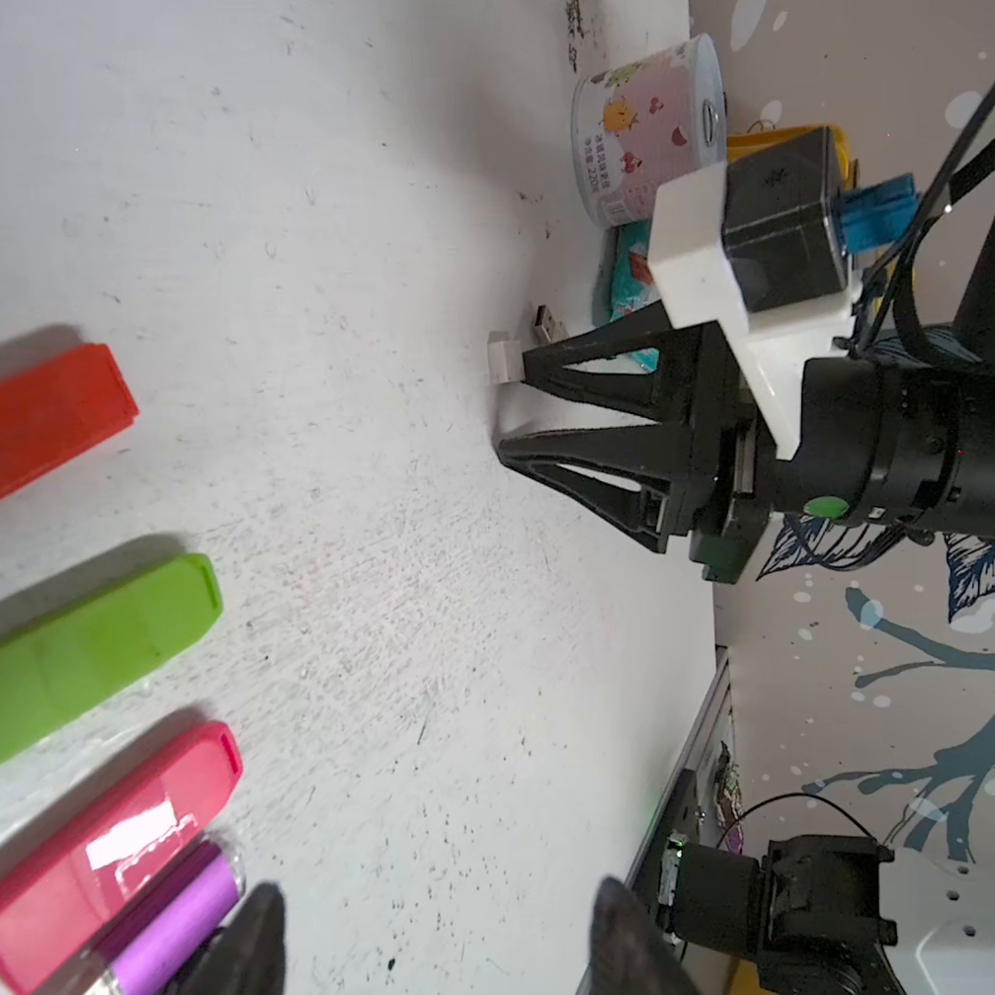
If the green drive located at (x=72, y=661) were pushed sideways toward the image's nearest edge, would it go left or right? Left
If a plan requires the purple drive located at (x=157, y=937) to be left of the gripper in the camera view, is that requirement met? Yes
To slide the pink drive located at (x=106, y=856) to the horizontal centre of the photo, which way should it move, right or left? Right
